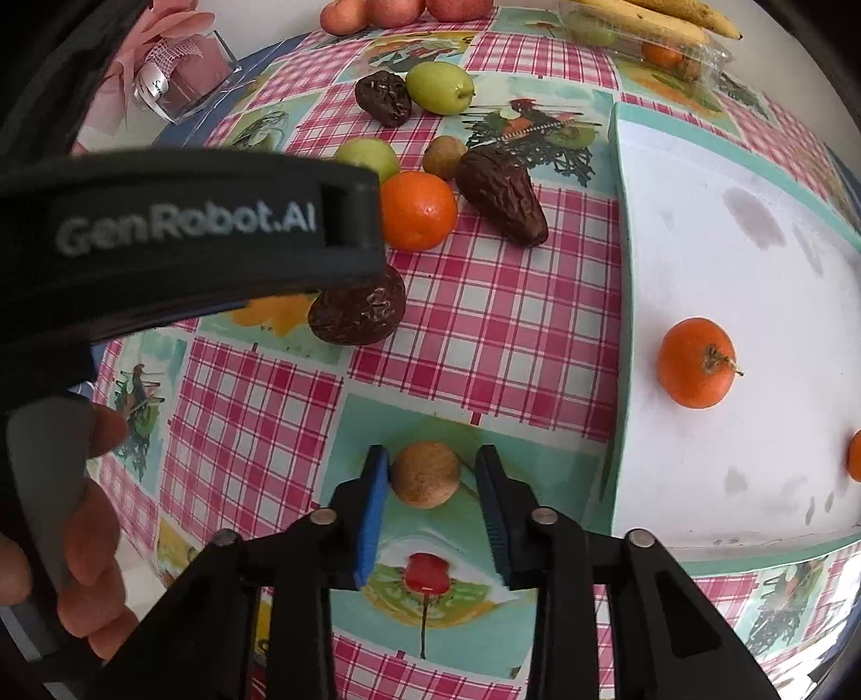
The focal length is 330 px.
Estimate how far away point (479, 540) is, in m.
0.119
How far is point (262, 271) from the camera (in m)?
0.036
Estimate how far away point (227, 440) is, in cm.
15.1
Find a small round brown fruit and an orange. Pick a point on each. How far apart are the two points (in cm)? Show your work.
Small round brown fruit: pixel (425, 470), depth ≈ 11.1 cm
Orange: pixel (420, 207), depth ≈ 12.3 cm
Difference in the image plane ≈ 10.1 cm
Depth difference = 12.3 - 11.1 = 1.2 cm
Straight-line distance = √(difference in the image plane² + depth difference²) = √(10.1² + 1.2²) = 10.2 cm
